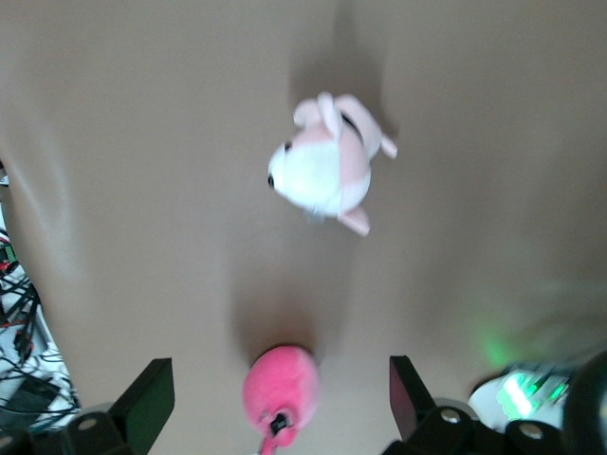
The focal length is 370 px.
closer: the point at [531, 294] or the point at [179, 95] = point at [179, 95]
Euclidean the point at [85, 200]–the point at [372, 101] (centimeters) = 46.1
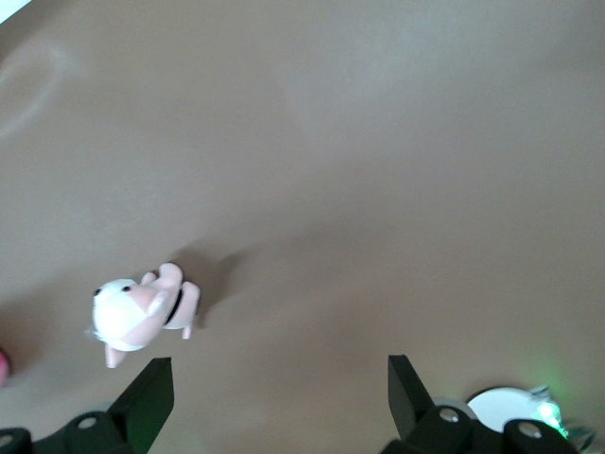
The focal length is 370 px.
Euclidean the point at [355, 60]–the point at [220, 225] (centimeters) = 35.0
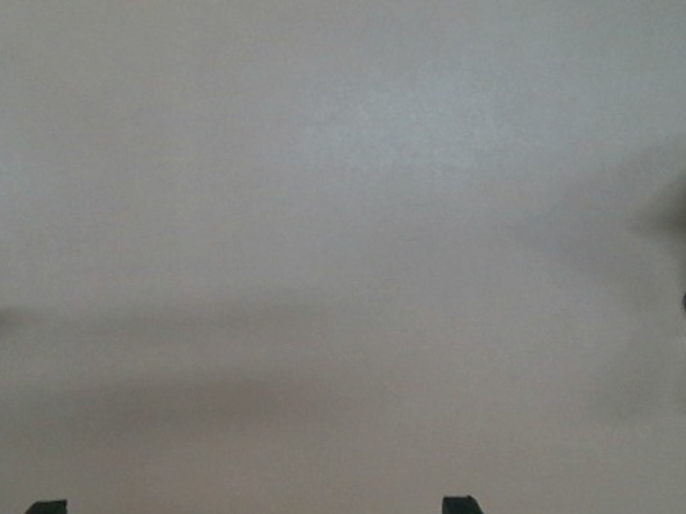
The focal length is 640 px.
Euclidean the point at [493, 298]–the point at [79, 447] (centimeters) = 47.4
